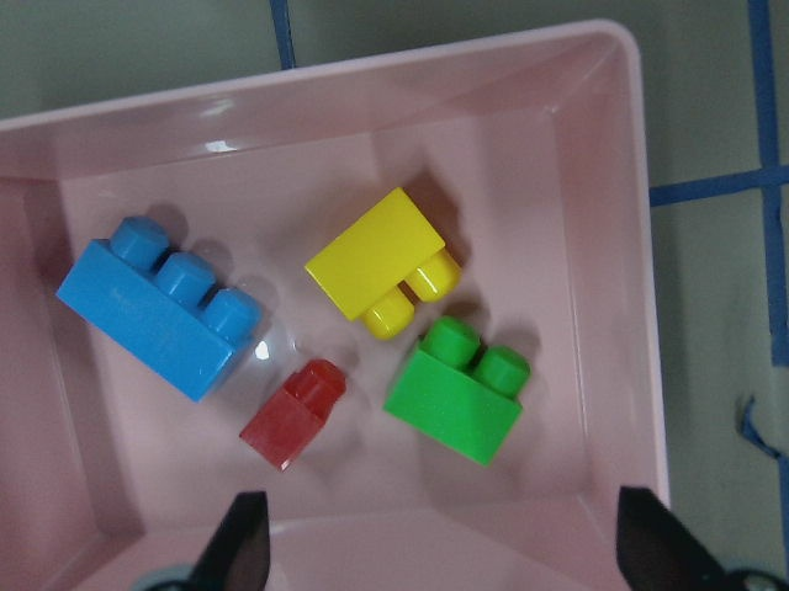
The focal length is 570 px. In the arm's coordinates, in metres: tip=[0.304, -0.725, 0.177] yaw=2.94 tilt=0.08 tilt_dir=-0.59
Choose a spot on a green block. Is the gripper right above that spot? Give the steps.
Green block: at (459, 400)
Where the gripper would land: (439, 387)
Error right in the picture ≈ 0.010 m
Error up in the picture ≈ -0.007 m
Picture right, in the arm's axes = (cos(yaw), sin(yaw)) = (cos(2.94), sin(2.94)) = (-0.980, 0.200)
Picture up, in the arm's axes = (-sin(yaw), cos(yaw)) = (-0.200, -0.980)
Move = error right × picture right + error up × picture up = 0.010 × (-0.980, 0.200) + (-0.007) × (-0.200, -0.980) = (-0.008, 0.009) m
Goal = tip + move = (0.304, -0.725) + (-0.008, 0.009) = (0.296, -0.716) m
Distance to move = √((-0.008)² + 0.009²) = 0.012 m
Lined up (within 0.02 m)? 0.012 < 0.02, so yes
